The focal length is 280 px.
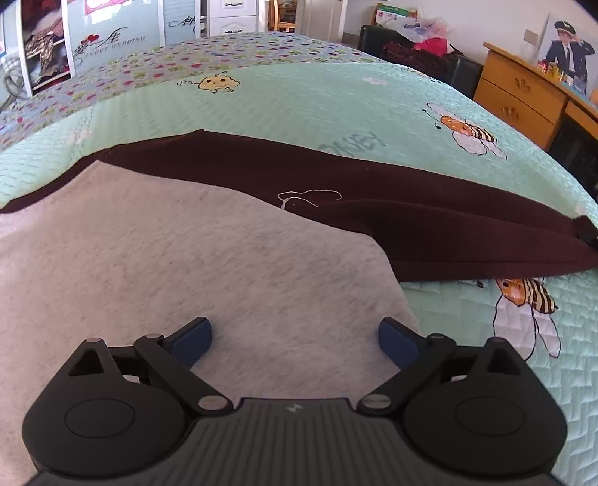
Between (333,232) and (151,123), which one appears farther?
(151,123)

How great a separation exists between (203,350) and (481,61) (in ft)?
6.492

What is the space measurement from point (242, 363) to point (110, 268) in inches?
4.23

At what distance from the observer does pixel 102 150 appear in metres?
0.215

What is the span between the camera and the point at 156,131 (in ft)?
0.945

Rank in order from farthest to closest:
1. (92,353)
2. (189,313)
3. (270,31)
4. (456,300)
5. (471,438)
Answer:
(270,31)
(456,300)
(189,313)
(92,353)
(471,438)

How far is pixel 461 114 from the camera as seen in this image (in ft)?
1.422

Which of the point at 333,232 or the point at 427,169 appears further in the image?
the point at 427,169

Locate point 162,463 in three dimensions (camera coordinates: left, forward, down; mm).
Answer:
(26, 39, 42)

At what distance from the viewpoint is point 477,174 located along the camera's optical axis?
0.281 metres

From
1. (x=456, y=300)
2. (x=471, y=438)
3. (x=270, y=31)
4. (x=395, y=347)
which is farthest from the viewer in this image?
(x=270, y=31)

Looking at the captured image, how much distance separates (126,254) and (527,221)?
36.9 cm

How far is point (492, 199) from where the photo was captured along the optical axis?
22.7cm

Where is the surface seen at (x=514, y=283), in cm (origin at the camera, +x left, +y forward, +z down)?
(-18.5, 17.7, 2.4)

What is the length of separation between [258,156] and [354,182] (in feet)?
0.269

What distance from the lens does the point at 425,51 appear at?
1.130 m

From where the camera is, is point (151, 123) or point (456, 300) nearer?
point (456, 300)

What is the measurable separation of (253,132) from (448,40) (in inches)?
73.01

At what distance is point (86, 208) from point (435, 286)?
0.277 m

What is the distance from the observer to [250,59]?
1.893 feet

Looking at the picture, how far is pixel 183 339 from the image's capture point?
0.105 m

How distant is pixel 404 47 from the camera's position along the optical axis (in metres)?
1.208

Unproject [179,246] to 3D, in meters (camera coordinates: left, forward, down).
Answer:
(0.073, 0.166, -0.005)
